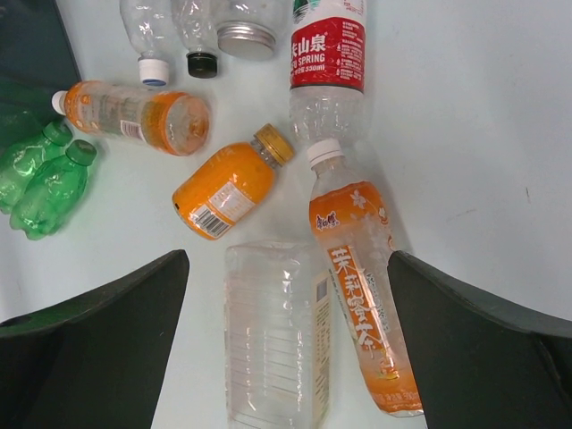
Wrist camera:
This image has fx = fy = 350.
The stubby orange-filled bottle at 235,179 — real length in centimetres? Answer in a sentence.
It's about 11.5 cm long.

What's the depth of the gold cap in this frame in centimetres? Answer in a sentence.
Its depth is about 31.4 cm.

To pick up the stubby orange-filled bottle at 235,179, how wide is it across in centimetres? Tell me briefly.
Approximately 5.9 cm.

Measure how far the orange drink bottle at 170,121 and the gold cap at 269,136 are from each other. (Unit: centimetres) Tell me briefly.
Estimated: 10.2 cm.

